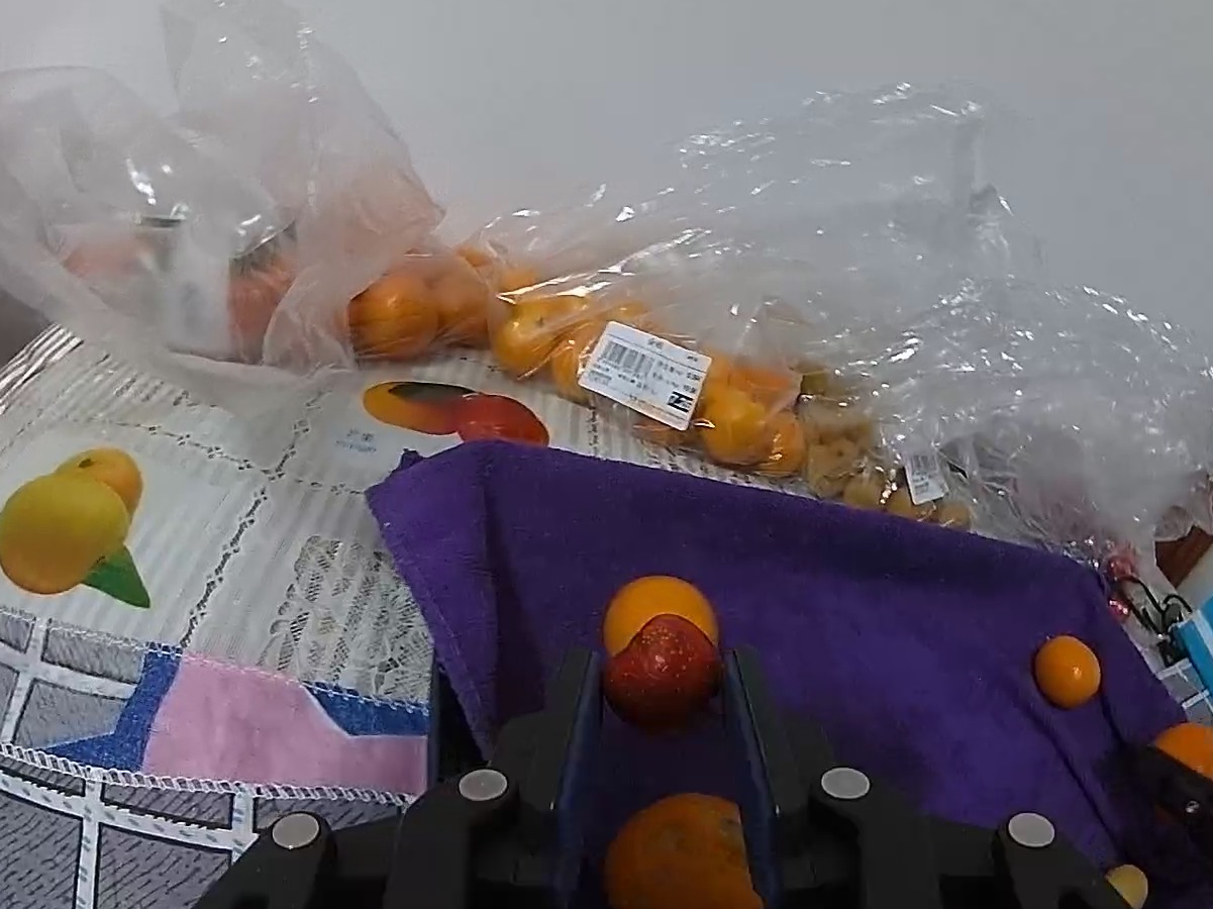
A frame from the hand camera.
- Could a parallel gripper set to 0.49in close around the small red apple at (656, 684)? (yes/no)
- No.
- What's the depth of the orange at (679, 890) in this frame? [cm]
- 10.9cm from the camera.
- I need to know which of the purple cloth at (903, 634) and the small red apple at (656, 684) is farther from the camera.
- The farther one is the purple cloth.
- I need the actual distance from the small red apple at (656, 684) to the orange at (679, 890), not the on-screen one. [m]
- Close to 0.045m.
